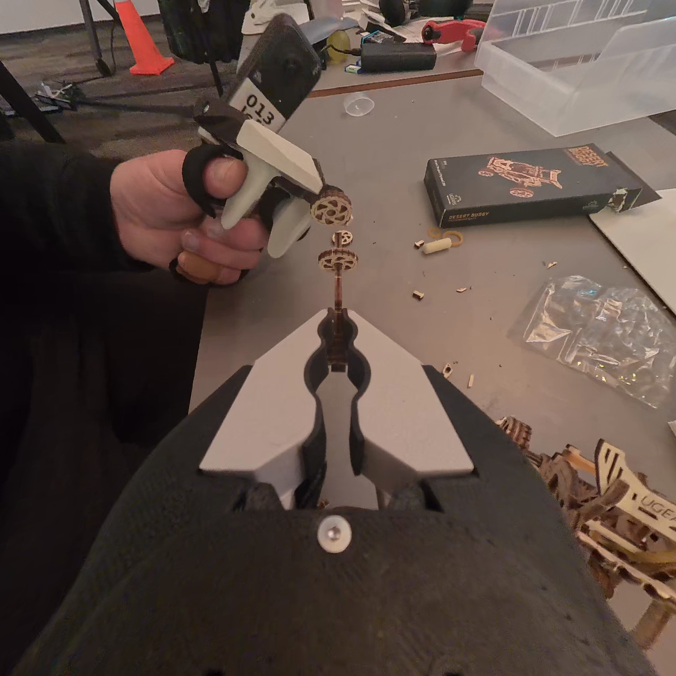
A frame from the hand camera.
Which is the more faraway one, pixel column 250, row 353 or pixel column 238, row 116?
Pixel column 250, row 353 is more distant.
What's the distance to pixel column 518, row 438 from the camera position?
It's 160mm away.
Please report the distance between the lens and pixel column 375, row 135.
Its depth is about 407mm.
